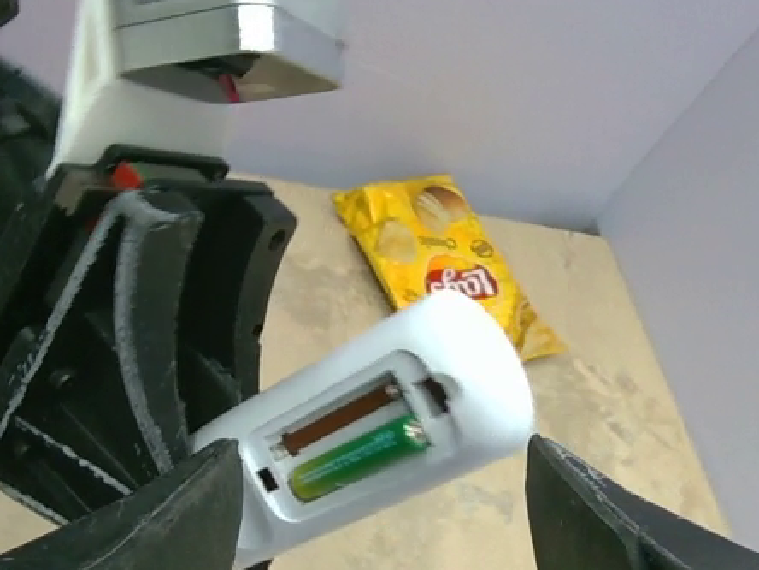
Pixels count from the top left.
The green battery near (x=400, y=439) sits 1.3 cm from the gripper's fingertips.
